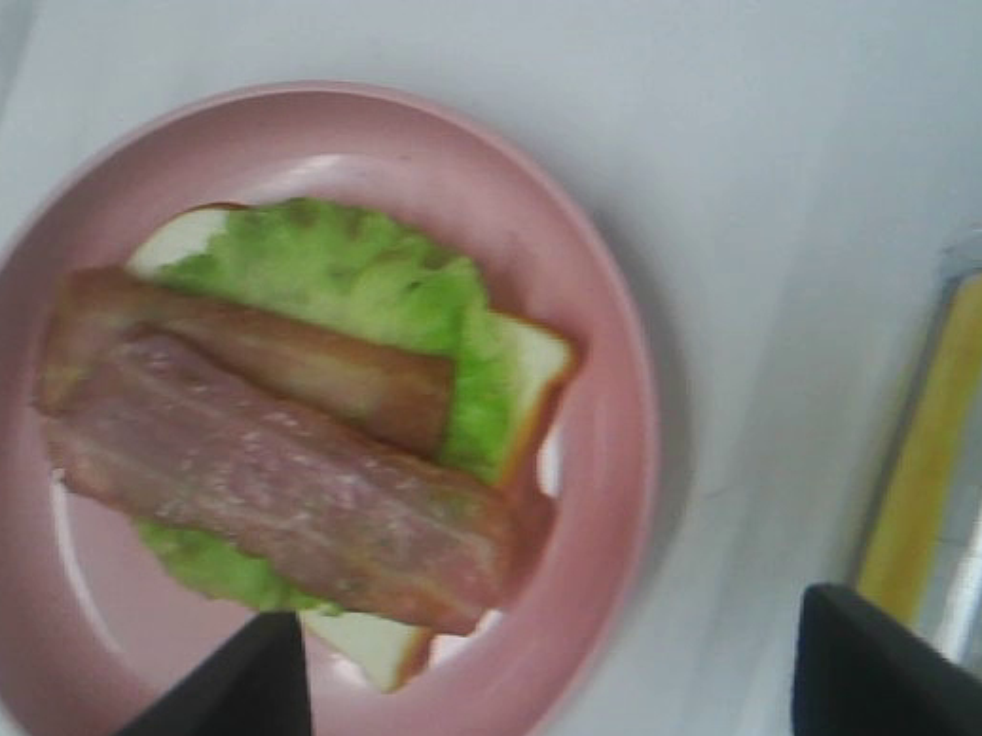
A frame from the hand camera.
<question>Measure the bacon at (167, 437) for me, longest side.</question>
<answer>0.134 meters.</answer>
<question>Would a 0.069 meters slot accommodate the bacon at (167, 437) widthwise? Return a boolean.</question>
<answer>True</answer>
<question>Please tell me the depth of the bacon at (167, 437) as seen from the camera.</question>
<answer>0.262 meters.</answer>
